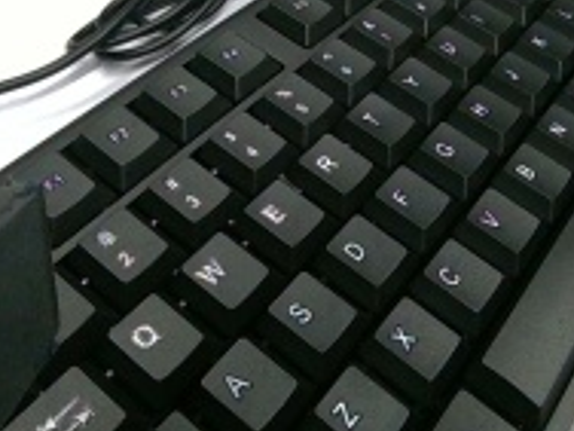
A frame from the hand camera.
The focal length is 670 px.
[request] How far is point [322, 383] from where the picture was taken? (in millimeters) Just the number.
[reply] 131
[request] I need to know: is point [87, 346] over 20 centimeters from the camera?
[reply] No.
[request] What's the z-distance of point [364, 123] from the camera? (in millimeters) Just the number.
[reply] 163
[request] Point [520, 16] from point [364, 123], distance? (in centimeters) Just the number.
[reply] 7.2
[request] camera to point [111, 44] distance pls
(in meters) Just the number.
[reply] 0.191
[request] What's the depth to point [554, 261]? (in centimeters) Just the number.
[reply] 14.8
